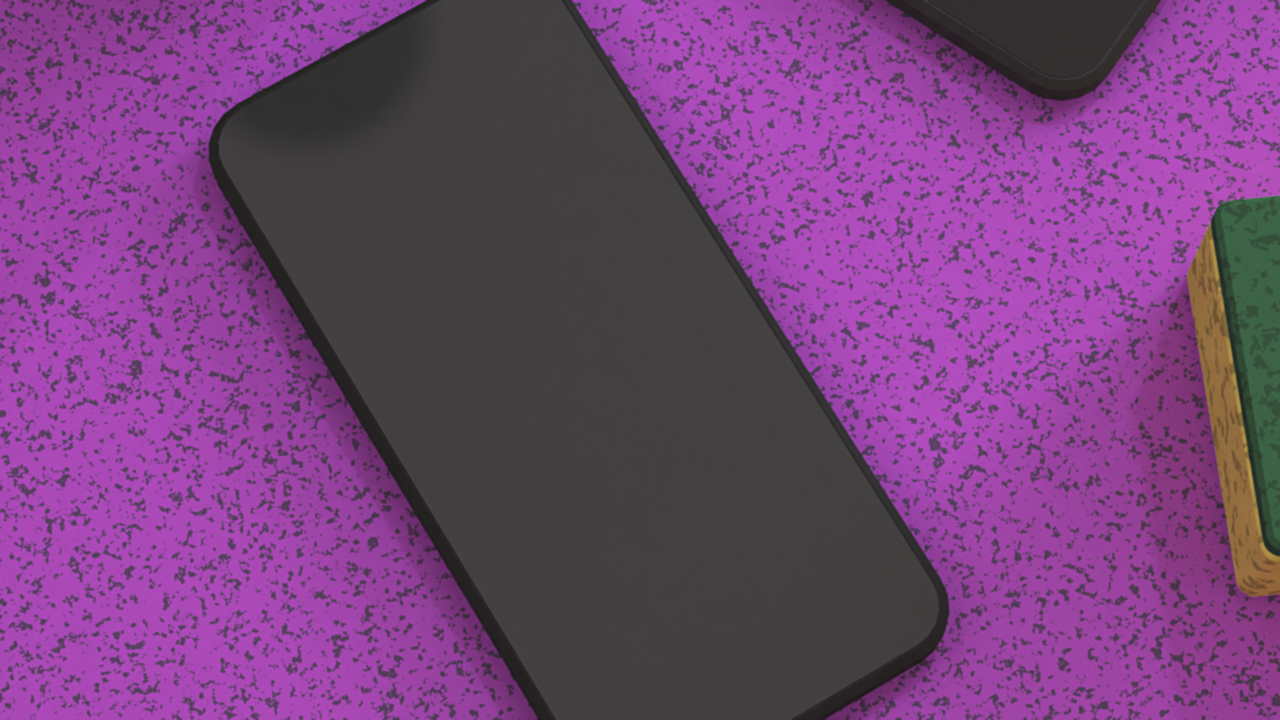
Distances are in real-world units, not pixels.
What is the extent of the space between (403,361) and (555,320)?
2.8cm

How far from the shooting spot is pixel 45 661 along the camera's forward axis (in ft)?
2.24

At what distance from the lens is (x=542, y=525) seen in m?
0.68

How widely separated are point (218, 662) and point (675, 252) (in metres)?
0.11

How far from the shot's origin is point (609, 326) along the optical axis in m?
0.69

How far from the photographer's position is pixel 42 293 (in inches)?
27.66

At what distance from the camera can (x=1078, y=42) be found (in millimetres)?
710

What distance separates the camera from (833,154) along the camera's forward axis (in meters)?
0.71

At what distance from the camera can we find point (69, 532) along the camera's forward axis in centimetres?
69.0

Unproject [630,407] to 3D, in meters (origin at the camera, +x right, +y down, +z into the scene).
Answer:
(-0.002, 0.008, 0.689)

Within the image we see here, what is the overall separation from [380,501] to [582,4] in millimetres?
102

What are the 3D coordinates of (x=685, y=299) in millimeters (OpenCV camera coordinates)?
(8, -11, 695)

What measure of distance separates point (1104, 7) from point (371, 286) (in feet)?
0.47

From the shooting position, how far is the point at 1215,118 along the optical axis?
715 mm

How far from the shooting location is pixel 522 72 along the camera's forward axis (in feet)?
2.32

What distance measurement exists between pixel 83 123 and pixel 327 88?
0.05 meters

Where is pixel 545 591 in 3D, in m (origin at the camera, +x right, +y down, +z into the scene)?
(-0.017, 0.041, 0.679)

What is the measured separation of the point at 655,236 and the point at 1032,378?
7.3 cm
